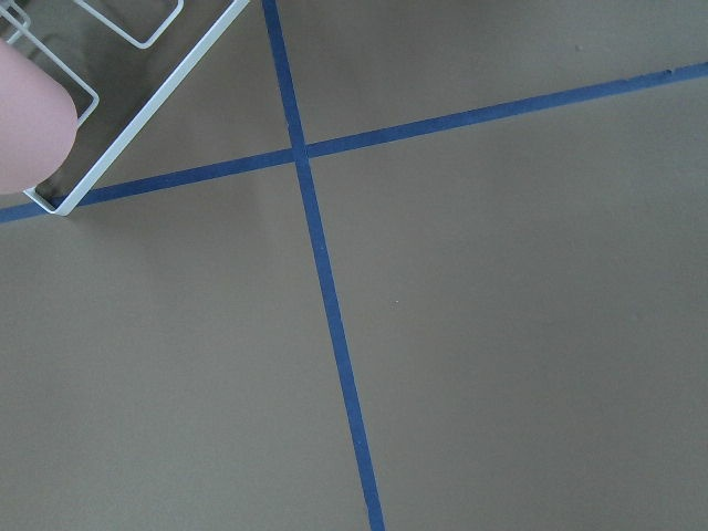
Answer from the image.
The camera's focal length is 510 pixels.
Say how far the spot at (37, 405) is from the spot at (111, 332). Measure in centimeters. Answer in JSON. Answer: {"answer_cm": 7.3}
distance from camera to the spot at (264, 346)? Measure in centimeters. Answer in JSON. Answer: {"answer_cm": 35.7}
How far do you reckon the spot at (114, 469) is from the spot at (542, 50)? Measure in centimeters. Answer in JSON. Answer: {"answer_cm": 41.7}
